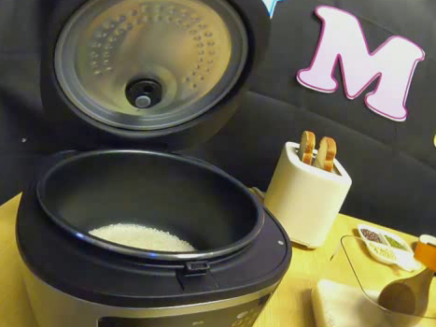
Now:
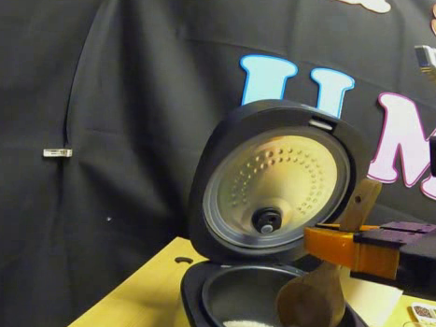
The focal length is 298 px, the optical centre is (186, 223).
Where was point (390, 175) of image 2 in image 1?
[329, 84]
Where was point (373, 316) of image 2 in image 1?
[304, 231]
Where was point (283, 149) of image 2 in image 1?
[152, 6]
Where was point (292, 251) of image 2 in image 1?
[185, 134]
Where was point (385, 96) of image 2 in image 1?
[322, 9]
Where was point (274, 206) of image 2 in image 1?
[150, 74]
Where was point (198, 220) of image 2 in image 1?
[53, 94]
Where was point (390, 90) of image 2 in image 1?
[329, 4]
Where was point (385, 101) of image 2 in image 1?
[322, 13]
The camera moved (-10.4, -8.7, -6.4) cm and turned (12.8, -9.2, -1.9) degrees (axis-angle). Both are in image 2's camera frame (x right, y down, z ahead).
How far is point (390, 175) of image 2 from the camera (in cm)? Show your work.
Match in image 1: (329, 84)
Lens distortion: too large to triangulate
Depth by eye ≈ 70.3 cm
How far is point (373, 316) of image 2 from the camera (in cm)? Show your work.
Match in image 1: (304, 231)
Lens distortion: too large to triangulate
Depth by eye ≈ 51.9 cm
